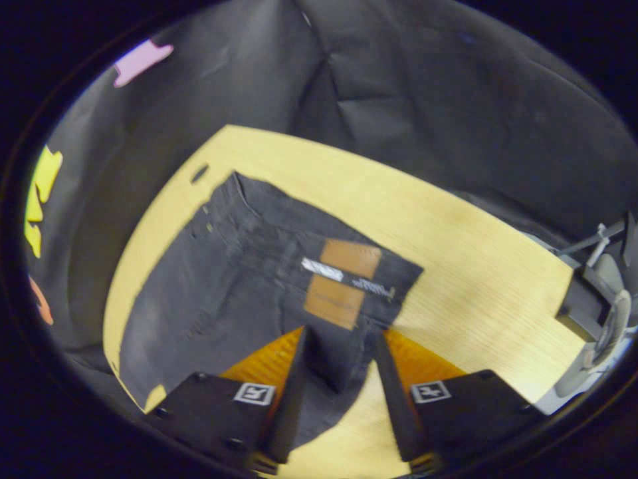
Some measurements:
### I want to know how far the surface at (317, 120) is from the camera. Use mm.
644 millimetres

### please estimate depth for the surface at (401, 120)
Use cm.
61.3 centimetres

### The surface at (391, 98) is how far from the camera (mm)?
544 millimetres

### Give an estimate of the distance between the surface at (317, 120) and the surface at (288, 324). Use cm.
73.9 centimetres

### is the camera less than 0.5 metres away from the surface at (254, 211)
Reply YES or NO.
YES

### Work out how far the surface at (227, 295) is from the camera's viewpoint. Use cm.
19.3 centimetres

